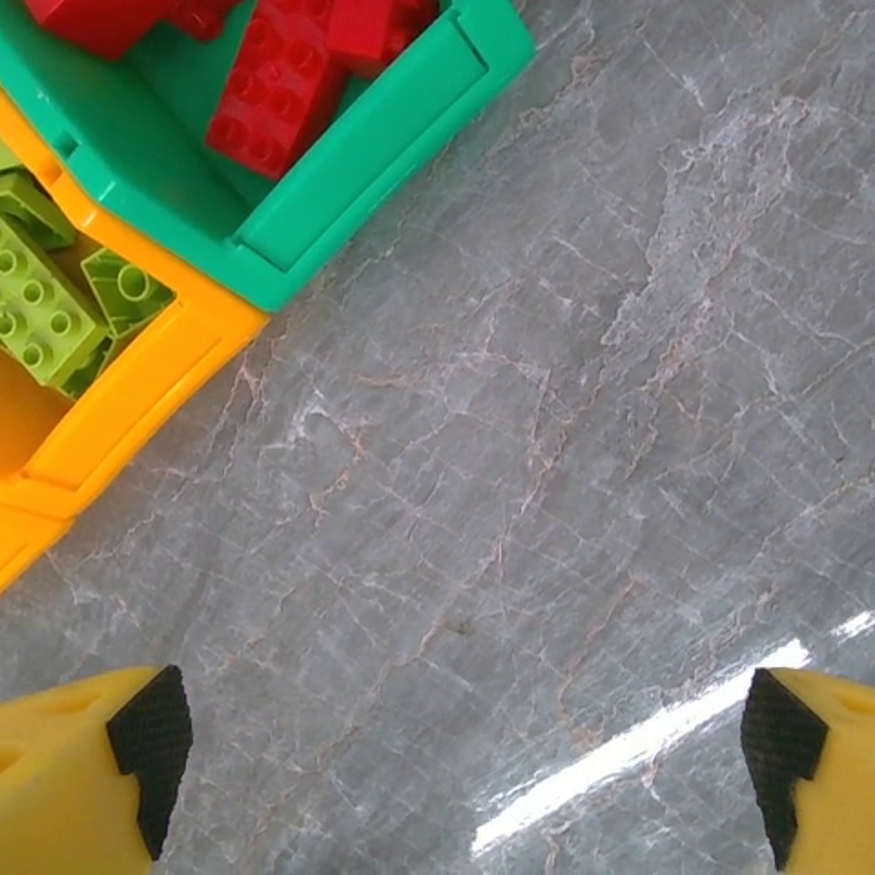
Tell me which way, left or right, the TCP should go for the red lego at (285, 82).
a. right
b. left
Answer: b. left
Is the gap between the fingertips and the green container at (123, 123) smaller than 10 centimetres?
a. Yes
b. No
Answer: b. No
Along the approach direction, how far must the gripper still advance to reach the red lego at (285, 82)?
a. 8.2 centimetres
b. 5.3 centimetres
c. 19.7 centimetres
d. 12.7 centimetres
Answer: c. 19.7 centimetres
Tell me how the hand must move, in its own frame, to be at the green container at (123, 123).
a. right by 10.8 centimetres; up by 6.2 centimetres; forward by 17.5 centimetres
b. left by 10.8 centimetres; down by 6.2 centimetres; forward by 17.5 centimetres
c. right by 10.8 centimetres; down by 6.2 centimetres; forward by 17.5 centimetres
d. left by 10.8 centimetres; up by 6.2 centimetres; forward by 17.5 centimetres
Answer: d. left by 10.8 centimetres; up by 6.2 centimetres; forward by 17.5 centimetres
